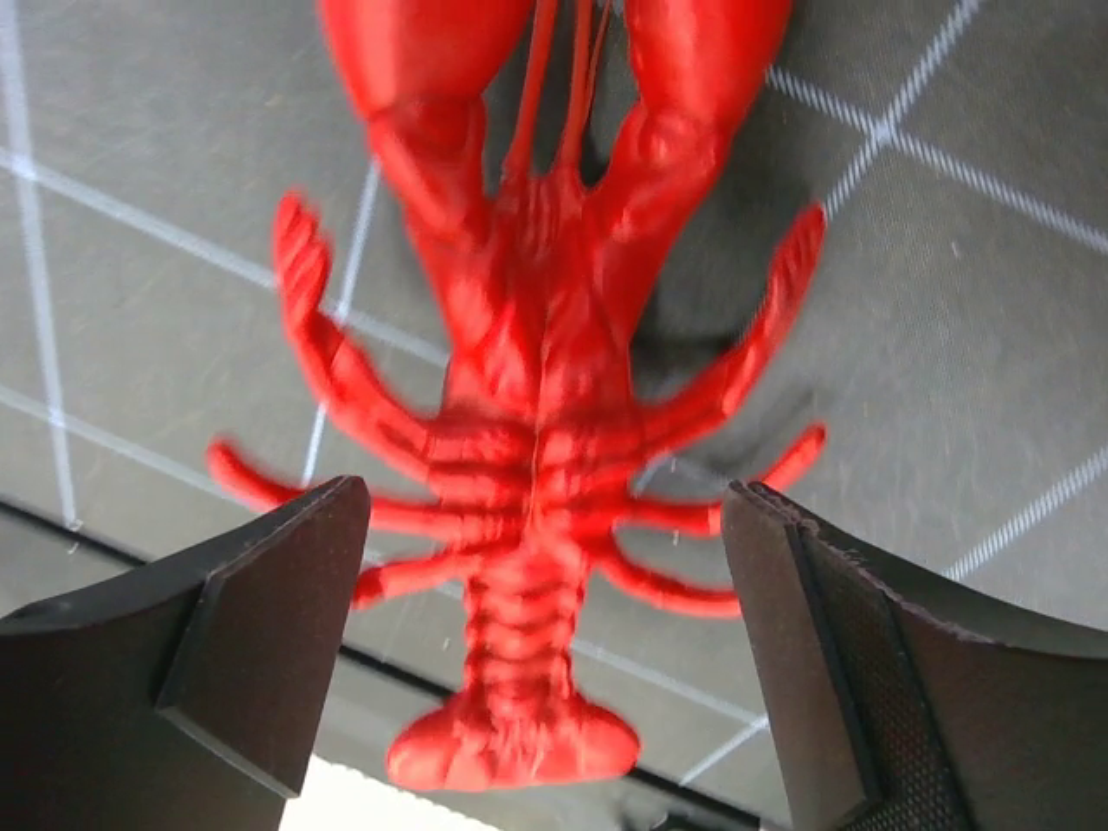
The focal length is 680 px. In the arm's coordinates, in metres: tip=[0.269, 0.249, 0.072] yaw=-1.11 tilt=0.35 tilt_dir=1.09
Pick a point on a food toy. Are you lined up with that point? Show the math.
Food toy: pixel (539, 399)
Going straight down, the gripper lands at: (563, 441)
Offset right in the image ~ -0.006 m
Offset up in the image ~ 0.010 m
Image right, in the arm's axes = (cos(yaw), sin(yaw)) = (cos(-1.11), sin(-1.11)) = (0.445, -0.896)
Image up, in the arm's axes = (-sin(yaw), cos(yaw)) = (0.896, 0.445)
Move = offset right * image right + offset up * image up = -0.006 * (0.445, -0.896) + 0.010 * (0.896, 0.445) = (0.006, 0.010) m
Target = tip + move = (0.269, 0.249) + (0.006, 0.010) = (0.275, 0.259) m
Distance to move = sqrt(0.006**2 + 0.010**2) = 0.012 m
Lined up (within 0.02 m)? 0.012 < 0.02, so yes
